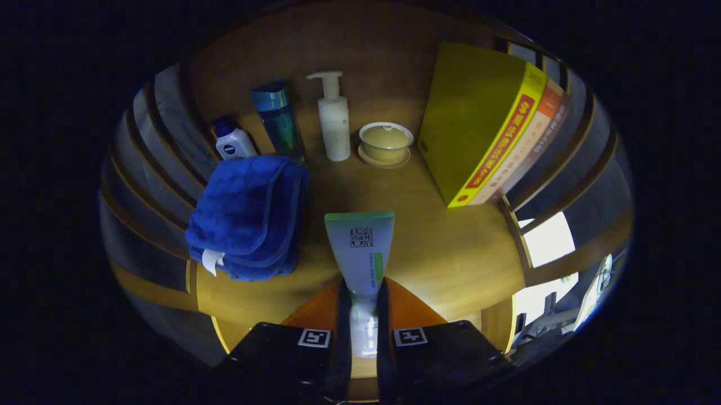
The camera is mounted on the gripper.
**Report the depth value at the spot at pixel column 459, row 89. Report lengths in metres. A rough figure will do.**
About 0.16 metres from the camera.

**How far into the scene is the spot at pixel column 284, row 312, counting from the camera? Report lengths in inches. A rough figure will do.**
It's 7 inches away.

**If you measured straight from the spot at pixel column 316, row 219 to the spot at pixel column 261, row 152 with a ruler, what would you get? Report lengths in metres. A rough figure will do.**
Close to 0.23 metres.

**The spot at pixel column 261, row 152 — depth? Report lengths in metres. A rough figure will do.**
Roughly 0.33 metres from the viewpoint.

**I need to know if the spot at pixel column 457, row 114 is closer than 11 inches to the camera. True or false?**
True

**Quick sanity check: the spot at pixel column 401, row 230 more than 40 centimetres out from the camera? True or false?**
False

